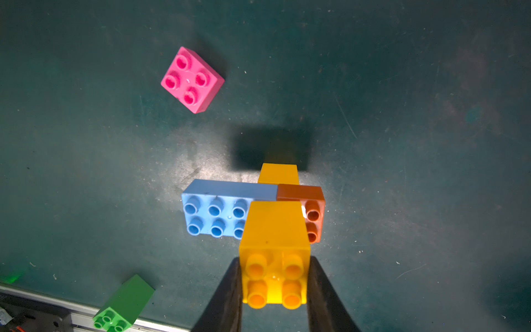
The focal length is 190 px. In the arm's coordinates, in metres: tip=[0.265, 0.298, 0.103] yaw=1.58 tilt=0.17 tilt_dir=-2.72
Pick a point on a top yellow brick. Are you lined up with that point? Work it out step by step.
Top yellow brick: pixel (275, 229)
Spot straight below the gripper: (270, 269)
Gap right in the image ≈ 0.002 m
Gap up in the image ≈ 0.021 m
Image right, in the arm's axes = (cos(yaw), sin(yaw)) = (cos(1.58), sin(1.58)) = (-0.009, 1.000)
Image up, in the arm's axes = (-sin(yaw), cos(yaw)) = (-1.000, -0.009)
Move = gap right * image right + gap up * image up = 0.002 * (-0.009, 1.000) + 0.021 * (-1.000, -0.009) = (-0.021, 0.002) m
New position = tip + move = (0.265, 0.298) + (-0.021, 0.002) = (0.244, 0.300) m
Length of the move = sqrt((-0.021)^2 + 0.002^2) = 0.021 m
Lined up (within 0.02 m)? 0.021 >= 0.02, so no
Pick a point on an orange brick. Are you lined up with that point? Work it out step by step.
Orange brick: pixel (313, 215)
Spot straight below the gripper: (270, 269)
Gap right in the image ≈ 0.026 m
Gap up in the image ≈ 0.010 m
Image right, in the arm's axes = (cos(yaw), sin(yaw)) = (cos(1.58), sin(1.58)) = (-0.009, 1.000)
Image up, in the arm's axes = (-sin(yaw), cos(yaw)) = (-1.000, -0.009)
Move = gap right * image right + gap up * image up = 0.026 * (-0.009, 1.000) + 0.010 * (-1.000, -0.009) = (-0.010, 0.026) m
New position = tip + move = (0.265, 0.298) + (-0.010, 0.026) = (0.255, 0.324) m
Length of the move = sqrt((-0.010)^2 + 0.026^2) = 0.028 m
Lined up (within 0.02 m)? 0.028 >= 0.02, so no
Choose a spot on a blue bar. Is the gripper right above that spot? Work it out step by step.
Blue bar: pixel (215, 218)
Spot straight below the gripper: (270, 269)
Gap right in the image ≈ -0.040 m
Gap up in the image ≈ 0.004 m
Image right, in the arm's axes = (cos(yaw), sin(yaw)) = (cos(1.58), sin(1.58)) = (-0.009, 1.000)
Image up, in the arm's axes = (-sin(yaw), cos(yaw)) = (-1.000, -0.009)
Move = gap right * image right + gap up * image up = -0.040 * (-0.009, 1.000) + 0.004 * (-1.000, -0.009) = (-0.004, -0.040) m
New position = tip + move = (0.265, 0.298) + (-0.004, -0.040) = (0.261, 0.258) m
Length of the move = sqrt((-0.004)^2 + (-0.040)^2) = 0.040 m
Lined up (within 0.02 m)? 0.040 >= 0.02, so no
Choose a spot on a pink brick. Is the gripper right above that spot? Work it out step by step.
Pink brick: pixel (192, 79)
Spot straight below the gripper: (270, 269)
Gap right in the image ≈ -0.065 m
Gap up in the image ≈ 0.090 m
Image right, in the arm's axes = (cos(yaw), sin(yaw)) = (cos(1.58), sin(1.58)) = (-0.009, 1.000)
Image up, in the arm's axes = (-sin(yaw), cos(yaw)) = (-1.000, -0.009)
Move = gap right * image right + gap up * image up = -0.065 * (-0.009, 1.000) + 0.090 * (-1.000, -0.009) = (-0.089, -0.066) m
New position = tip + move = (0.265, 0.298) + (-0.089, -0.066) = (0.176, 0.232) m
Length of the move = sqrt((-0.089)^2 + (-0.066)^2) = 0.111 m
Lined up (within 0.02 m)? 0.111 >= 0.02, so no
